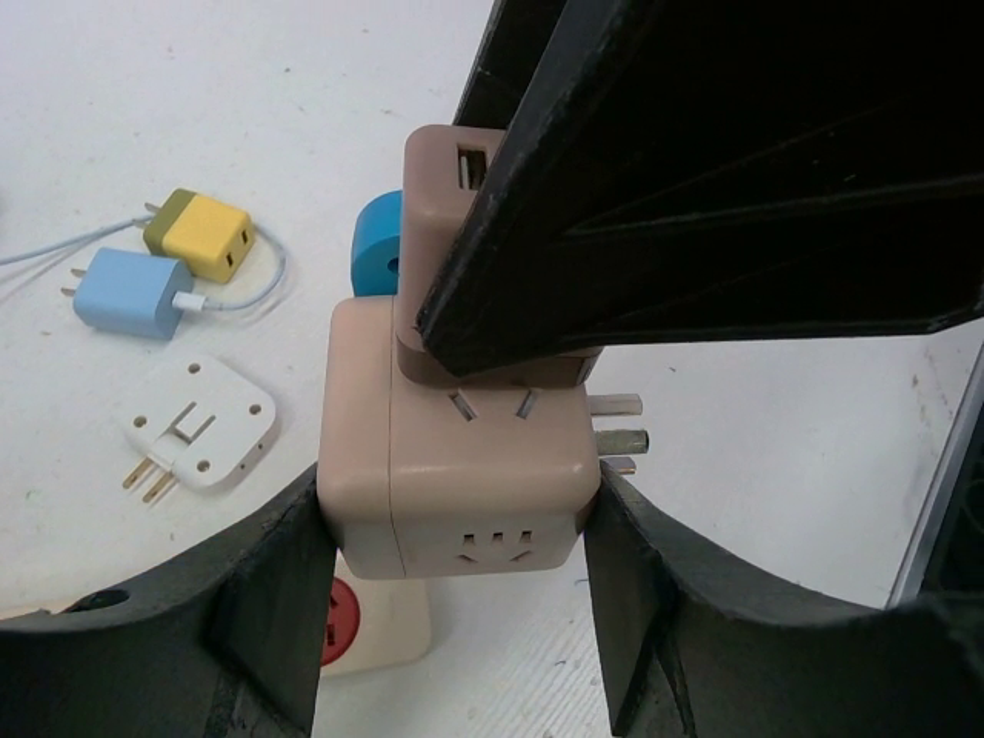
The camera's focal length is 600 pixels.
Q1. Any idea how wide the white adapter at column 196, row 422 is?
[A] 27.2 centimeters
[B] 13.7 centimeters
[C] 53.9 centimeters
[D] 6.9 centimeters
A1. [D]

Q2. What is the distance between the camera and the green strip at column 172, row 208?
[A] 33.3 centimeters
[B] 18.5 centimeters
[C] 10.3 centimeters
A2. [A]

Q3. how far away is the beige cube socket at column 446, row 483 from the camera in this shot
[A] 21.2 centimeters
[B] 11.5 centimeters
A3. [B]

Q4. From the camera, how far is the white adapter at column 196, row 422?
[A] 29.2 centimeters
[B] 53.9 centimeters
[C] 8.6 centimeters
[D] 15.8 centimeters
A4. [A]

